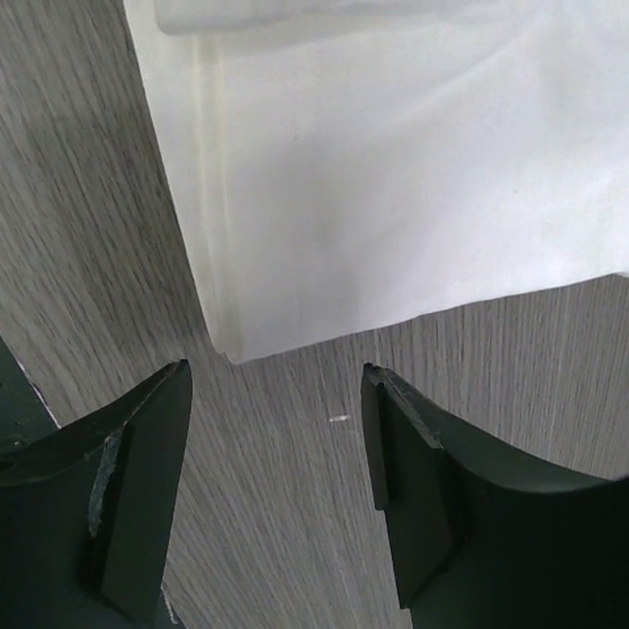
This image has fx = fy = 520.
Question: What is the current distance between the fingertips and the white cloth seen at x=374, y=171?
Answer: 6.5 centimeters.

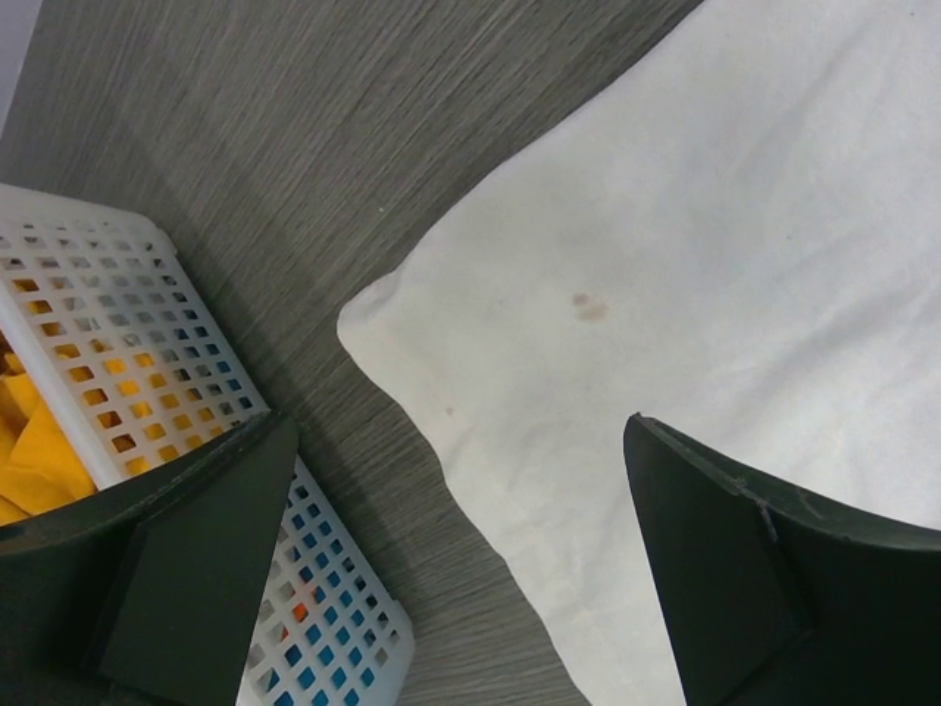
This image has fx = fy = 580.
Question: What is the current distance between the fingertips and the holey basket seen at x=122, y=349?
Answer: 17.0 centimeters.

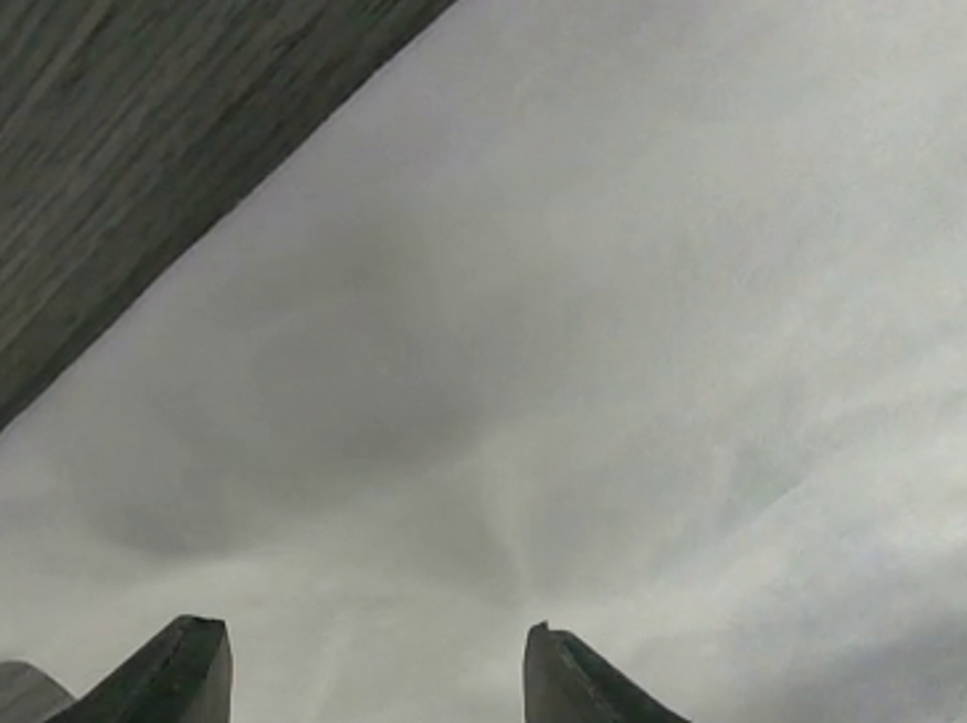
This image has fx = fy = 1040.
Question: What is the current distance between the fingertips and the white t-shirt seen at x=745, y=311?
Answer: 6.7 centimeters.

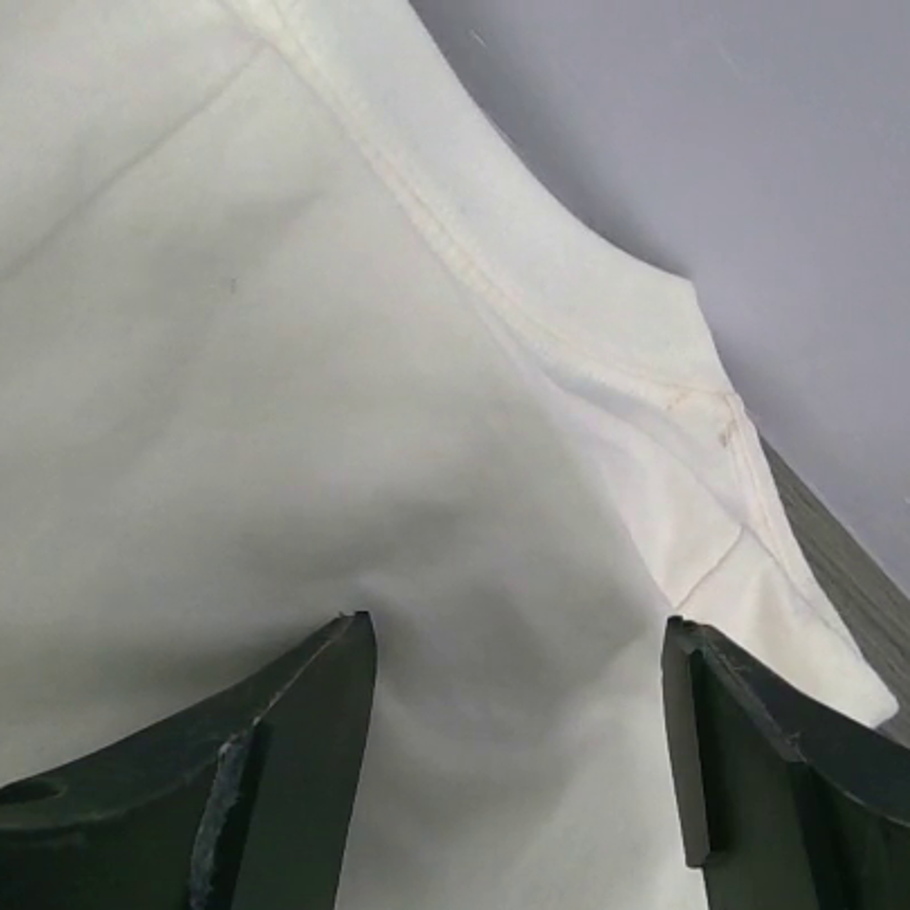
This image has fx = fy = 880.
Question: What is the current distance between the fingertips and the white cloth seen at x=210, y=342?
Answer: 6.9 centimeters.

